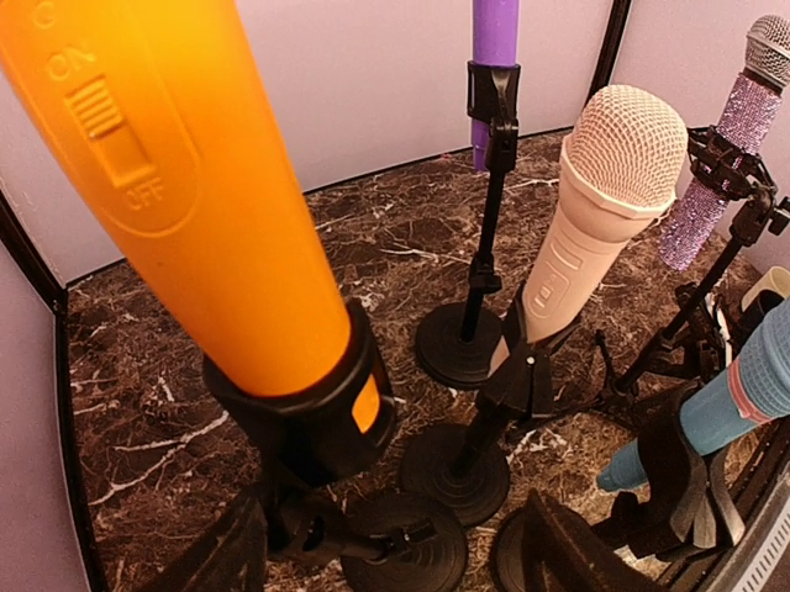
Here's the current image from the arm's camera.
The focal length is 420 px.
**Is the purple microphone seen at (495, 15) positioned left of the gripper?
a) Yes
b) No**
b)

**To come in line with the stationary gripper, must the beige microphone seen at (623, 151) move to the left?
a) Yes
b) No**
a)

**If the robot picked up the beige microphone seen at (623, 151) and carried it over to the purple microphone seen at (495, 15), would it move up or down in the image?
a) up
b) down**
a)

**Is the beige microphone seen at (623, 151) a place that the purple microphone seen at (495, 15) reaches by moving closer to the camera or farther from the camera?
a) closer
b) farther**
a)

